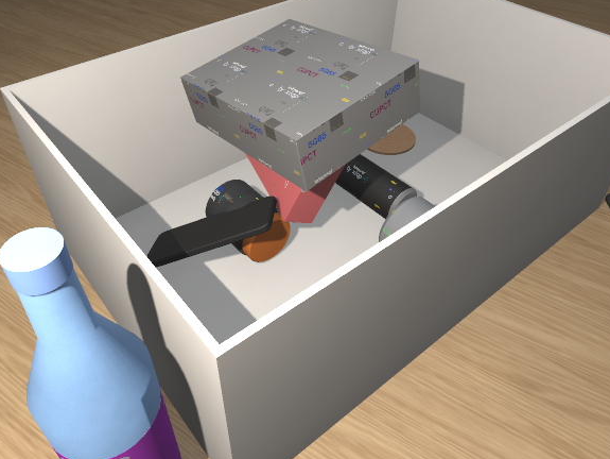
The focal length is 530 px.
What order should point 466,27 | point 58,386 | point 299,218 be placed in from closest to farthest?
point 58,386 → point 299,218 → point 466,27

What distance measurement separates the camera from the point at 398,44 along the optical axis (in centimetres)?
87.6

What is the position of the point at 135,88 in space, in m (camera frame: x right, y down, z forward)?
(-0.201, -0.167, 0.616)

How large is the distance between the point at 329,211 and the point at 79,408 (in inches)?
18.47

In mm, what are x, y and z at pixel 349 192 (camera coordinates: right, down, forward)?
(61, -51, 732)

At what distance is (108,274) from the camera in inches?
19.09

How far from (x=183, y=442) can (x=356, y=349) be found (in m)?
0.191

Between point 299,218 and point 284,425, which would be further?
point 299,218

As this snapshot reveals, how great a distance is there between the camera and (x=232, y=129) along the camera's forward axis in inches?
22.24

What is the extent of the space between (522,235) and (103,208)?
0.424 m

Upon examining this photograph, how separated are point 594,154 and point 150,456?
0.531m

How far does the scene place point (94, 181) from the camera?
0.650 metres

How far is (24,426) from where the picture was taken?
50.0cm

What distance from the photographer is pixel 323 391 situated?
0.445 m

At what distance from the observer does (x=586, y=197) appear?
666 millimetres

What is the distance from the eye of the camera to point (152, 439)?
356 millimetres
